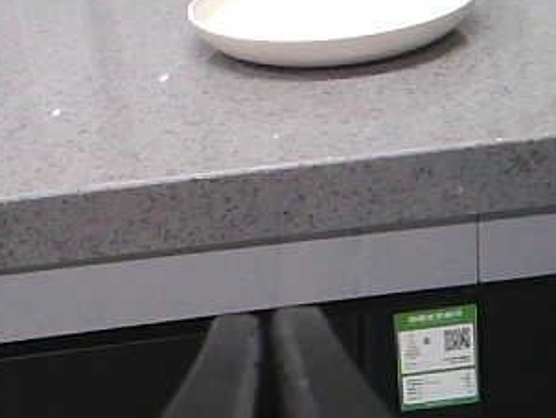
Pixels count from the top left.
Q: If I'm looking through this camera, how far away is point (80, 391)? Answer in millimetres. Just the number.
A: 509
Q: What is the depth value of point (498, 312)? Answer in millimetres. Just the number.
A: 505
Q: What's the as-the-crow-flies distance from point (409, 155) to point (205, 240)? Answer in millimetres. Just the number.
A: 109
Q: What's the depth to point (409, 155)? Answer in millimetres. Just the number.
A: 446
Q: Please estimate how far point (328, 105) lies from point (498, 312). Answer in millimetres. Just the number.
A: 144
